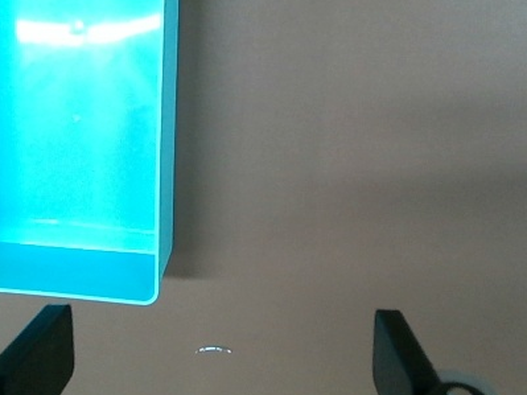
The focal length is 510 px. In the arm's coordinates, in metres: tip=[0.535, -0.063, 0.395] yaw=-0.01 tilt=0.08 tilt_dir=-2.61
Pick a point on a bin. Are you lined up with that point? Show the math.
Bin: at (167, 114)
Where the gripper would land: (271, 154)
Error right in the picture ≈ -0.100 m
Error up in the picture ≈ 0.049 m
Picture right, in the arm's axes = (cos(yaw), sin(yaw)) = (cos(-0.01), sin(-0.01)) = (1.000, -0.010)
Picture up, in the arm's axes = (-sin(yaw), cos(yaw)) = (0.010, 1.000)
Move = error right × picture right + error up × picture up = -0.100 × (1.000, -0.010) + 0.049 × (0.010, 1.000) = (-0.100, 0.050) m
Goal = tip + move = (0.535, -0.063) + (-0.100, 0.050) = (0.435, -0.013) m
Distance to move = √((-0.100)² + 0.050²) = 0.112 m
Lined up (within 0.02 m)? 0.112 ≥ 0.02, so no
